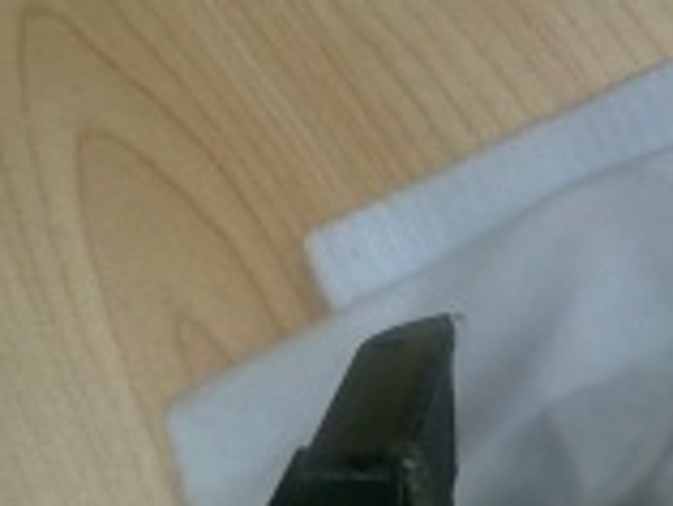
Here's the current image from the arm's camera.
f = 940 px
how about the folded white sock at pixel (x=597, y=422), is it farther than 7 cm from the camera
Options: Yes | No
Answer: Yes
How much distance separates the camera from pixel (x=152, y=207)?
Options: 4.8 cm | 16.5 cm | 11.0 cm | 7.3 cm
Answer: 16.5 cm
Not the pixel distance, the real one: how far is the folded white sock at pixel (x=597, y=422) from pixel (x=387, y=49)?
Options: 4.5 cm | 7.9 cm
Answer: 7.9 cm
Tell me the distance from the viewpoint to pixel (x=190, y=109).
Options: 10.3 cm | 17.2 cm
Answer: 17.2 cm
Can you tell if pixel (x=443, y=66) is closer to the camera than pixel (x=516, y=358)?
Options: Yes | No
Answer: No
Is pixel (x=49, y=135) in excess of 40 cm from the lens?
Options: No | Yes
Answer: No
